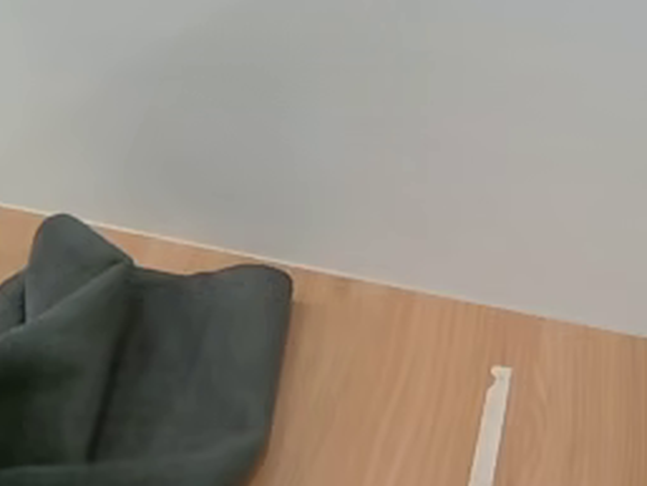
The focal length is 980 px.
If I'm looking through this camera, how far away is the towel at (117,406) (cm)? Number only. 52.4
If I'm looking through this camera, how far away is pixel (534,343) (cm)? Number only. 59.7
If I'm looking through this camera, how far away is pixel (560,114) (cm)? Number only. 54.2
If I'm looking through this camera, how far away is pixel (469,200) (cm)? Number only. 58.8
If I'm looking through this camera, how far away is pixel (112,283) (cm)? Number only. 58.1
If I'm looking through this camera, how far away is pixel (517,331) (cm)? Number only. 60.5
